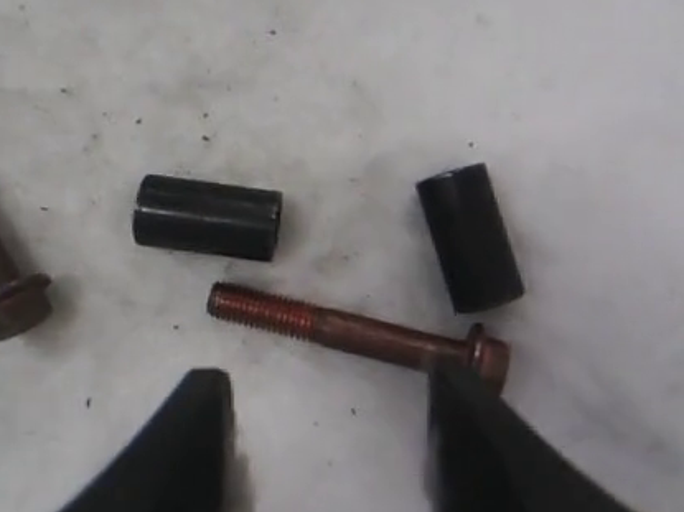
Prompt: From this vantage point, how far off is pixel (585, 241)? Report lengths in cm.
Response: About 21.0 cm from the camera.

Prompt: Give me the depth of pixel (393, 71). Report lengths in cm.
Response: About 20.7 cm from the camera.

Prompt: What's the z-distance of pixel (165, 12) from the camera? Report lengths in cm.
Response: Its depth is about 20.5 cm.

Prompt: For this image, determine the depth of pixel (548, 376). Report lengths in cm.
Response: It's about 21.0 cm away.

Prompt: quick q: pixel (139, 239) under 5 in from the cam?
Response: no

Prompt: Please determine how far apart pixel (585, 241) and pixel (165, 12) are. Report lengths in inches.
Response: About 4.9 in apart.

